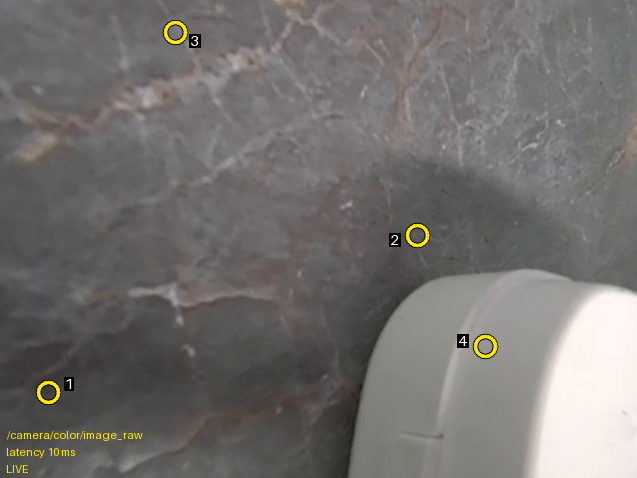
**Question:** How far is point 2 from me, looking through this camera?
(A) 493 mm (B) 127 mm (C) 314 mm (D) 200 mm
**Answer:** B

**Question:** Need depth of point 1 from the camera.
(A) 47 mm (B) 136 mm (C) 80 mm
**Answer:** C

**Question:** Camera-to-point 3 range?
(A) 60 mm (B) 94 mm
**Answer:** B

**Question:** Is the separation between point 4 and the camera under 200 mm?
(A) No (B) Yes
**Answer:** B

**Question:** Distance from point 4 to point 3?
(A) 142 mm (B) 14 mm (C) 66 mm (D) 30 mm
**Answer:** C

